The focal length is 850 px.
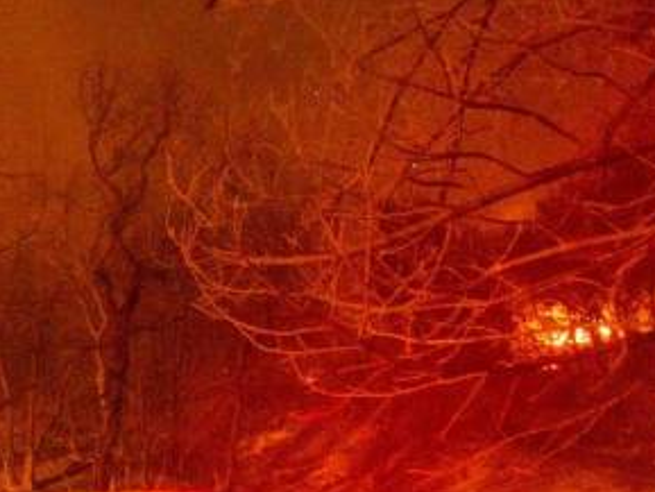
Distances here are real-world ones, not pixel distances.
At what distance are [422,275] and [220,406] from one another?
88.1 feet

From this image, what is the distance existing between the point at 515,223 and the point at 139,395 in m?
24.5

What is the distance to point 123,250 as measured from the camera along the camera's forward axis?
64.7 feet

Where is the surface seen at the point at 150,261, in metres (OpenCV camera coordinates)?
(-4.28, 0.40, 19.96)

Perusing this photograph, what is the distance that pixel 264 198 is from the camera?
6.01 metres

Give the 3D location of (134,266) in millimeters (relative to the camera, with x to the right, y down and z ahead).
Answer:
(-4631, 500, 19772)

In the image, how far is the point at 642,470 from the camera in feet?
63.2

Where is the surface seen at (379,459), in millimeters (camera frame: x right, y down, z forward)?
(1386, 6021, 23808)

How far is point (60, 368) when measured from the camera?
3207cm

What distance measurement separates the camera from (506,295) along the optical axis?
5.54 m

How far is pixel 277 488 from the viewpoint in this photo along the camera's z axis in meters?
24.2

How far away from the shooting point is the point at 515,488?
1929 cm

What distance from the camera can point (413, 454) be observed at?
2364cm

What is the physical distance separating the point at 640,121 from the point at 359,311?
4.36 m

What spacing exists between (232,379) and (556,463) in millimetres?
12850

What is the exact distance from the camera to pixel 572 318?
7.45 metres
